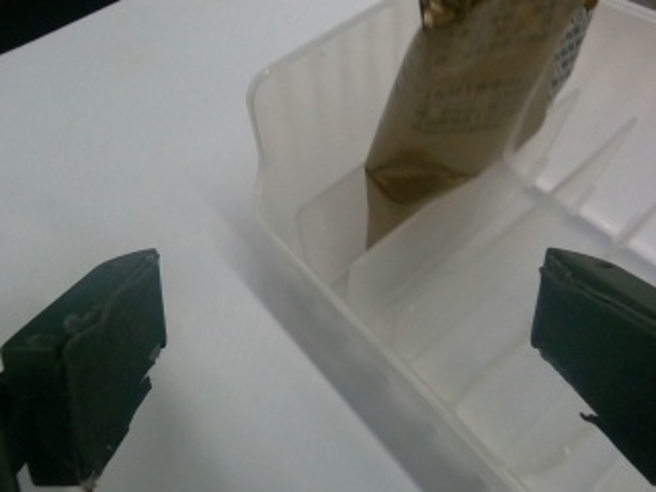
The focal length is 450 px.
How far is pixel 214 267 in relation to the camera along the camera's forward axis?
22.2 centimetres

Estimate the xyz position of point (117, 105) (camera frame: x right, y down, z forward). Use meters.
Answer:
(-0.141, -0.094, 0.293)

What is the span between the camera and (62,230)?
0.238 meters

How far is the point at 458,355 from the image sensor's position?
0.195 metres

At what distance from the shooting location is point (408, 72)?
118 mm

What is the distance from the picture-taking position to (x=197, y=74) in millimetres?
305

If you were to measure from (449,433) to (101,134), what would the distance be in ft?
0.858

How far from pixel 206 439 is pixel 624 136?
209 mm

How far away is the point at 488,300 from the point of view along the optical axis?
0.207m

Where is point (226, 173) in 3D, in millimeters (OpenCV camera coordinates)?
(-58, -42, 254)

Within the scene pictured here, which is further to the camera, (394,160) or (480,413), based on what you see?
(480,413)

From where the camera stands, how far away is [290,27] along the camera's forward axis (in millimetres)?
330

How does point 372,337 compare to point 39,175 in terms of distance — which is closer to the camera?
point 372,337

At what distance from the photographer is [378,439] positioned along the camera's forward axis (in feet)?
0.584

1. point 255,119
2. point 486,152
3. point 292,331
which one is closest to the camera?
point 486,152

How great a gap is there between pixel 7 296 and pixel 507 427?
0.241m

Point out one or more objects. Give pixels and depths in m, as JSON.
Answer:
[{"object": "brown pouch", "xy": [462, 101], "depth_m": 0.119}]
